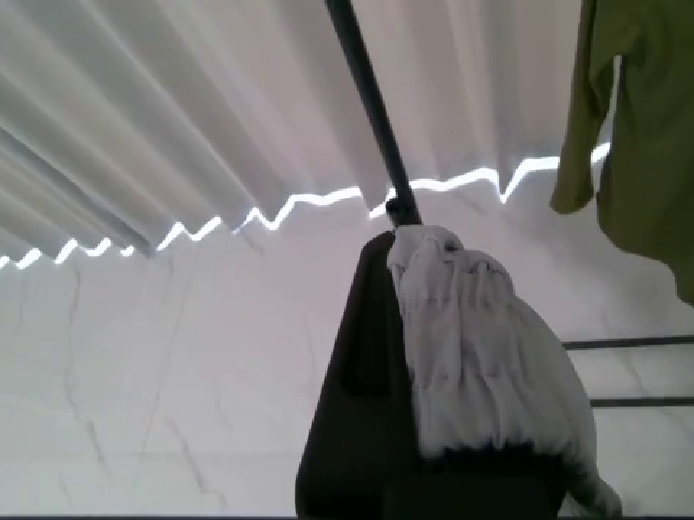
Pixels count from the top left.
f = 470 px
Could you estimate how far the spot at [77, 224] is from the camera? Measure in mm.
1815 millimetres

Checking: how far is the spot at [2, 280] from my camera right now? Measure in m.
2.060 metres

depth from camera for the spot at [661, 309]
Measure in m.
1.116 metres

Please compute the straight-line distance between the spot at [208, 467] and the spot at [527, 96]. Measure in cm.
133.6 centimetres

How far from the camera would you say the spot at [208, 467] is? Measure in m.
1.302 metres

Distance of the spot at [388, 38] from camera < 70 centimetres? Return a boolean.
false

